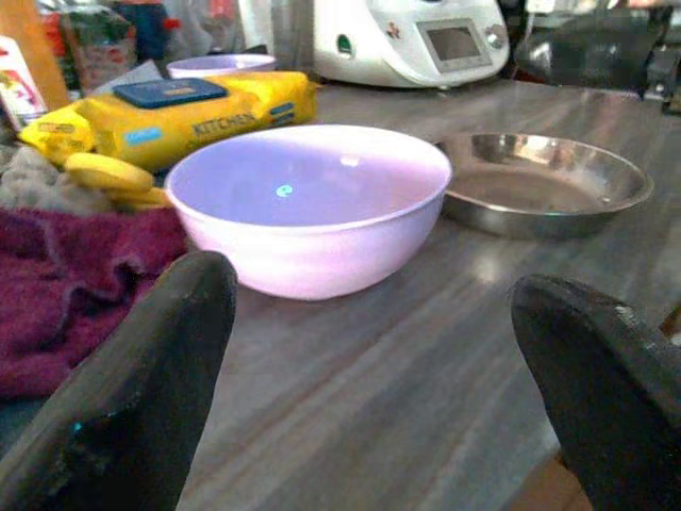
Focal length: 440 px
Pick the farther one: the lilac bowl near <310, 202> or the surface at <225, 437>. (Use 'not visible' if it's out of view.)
the lilac bowl near <310, 202>
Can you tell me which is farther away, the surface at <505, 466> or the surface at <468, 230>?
the surface at <468, 230>
